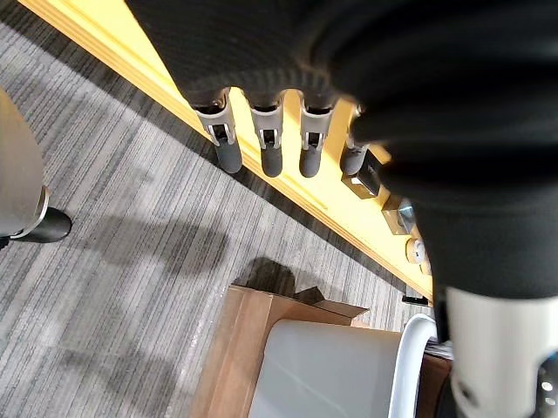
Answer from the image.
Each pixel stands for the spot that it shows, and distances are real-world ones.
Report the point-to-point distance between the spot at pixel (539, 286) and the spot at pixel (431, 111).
It's about 2.7 inches.

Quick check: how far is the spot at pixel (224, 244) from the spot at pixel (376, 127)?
Around 23.2 inches.

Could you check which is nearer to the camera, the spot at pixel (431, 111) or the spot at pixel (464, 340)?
the spot at pixel (431, 111)

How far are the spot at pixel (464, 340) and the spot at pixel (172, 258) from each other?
21.2 inches

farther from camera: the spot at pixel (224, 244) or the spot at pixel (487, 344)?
Farther: the spot at pixel (224, 244)

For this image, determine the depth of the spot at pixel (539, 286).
I'd say 3.2 inches.

